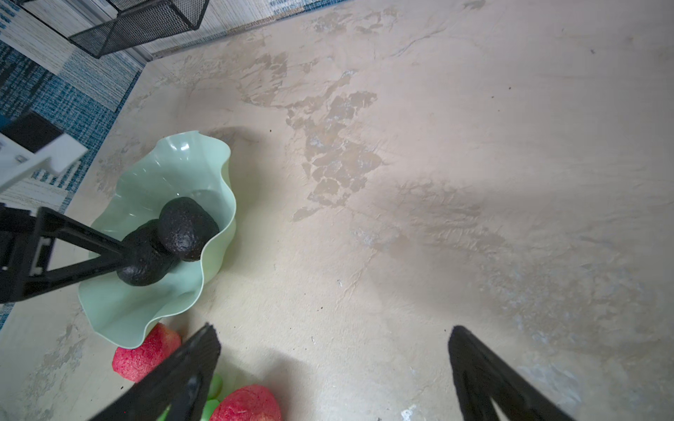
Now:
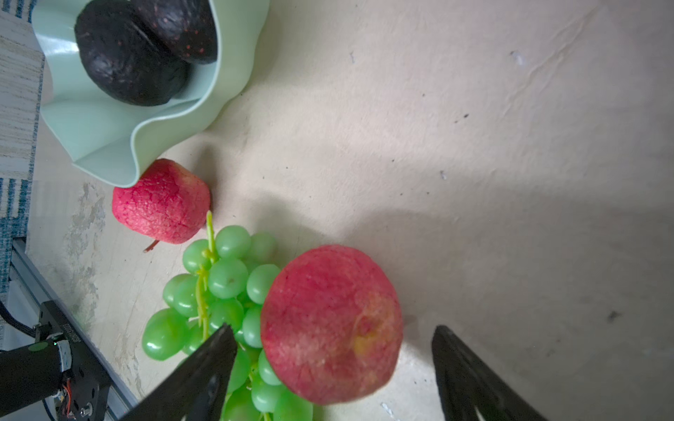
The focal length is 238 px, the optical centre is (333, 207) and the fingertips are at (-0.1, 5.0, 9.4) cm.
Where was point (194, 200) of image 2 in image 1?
[170, 350]
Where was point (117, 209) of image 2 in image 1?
[118, 363]
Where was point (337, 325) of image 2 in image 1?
out of view
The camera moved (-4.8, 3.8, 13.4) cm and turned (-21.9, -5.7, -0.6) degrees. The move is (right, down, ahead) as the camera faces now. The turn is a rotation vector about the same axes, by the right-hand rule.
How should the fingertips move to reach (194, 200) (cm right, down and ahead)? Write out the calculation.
Same point in image 1: (170, 350)
Lens distortion: small, but non-square pixels can throw off triangulation
Depth ≈ 16.2 cm
Right of the camera = (x − centre x) × depth ÷ focal length = (194 − 333) × 16.2 ÷ 238 = -9.5 cm
Down from the camera = (y − centre y) × depth ÷ focal length = (200 − 207) × 16.2 ÷ 238 = -0.5 cm
From the fingertips = (right, down, depth) − fingertips = (-9.5, -0.5, 16.2) − (-0.1, 5.0, 9.4) = (-9.4, -5.5, 6.8) cm
Between the fingers? no
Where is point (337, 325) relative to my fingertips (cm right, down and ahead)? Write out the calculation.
Same point in image 1: out of view, so can't triangulate
Depth ≈ 7.8 cm
Right of the camera ≈ 0.1 cm
Down from the camera ≈ 3.6 cm
From the fingertips = (right, down, depth) − fingertips = (0.1, 3.6, 7.8) − (-0.1, 5.0, 9.4) = (0.2, -1.4, -1.6) cm
Between the fingers? no
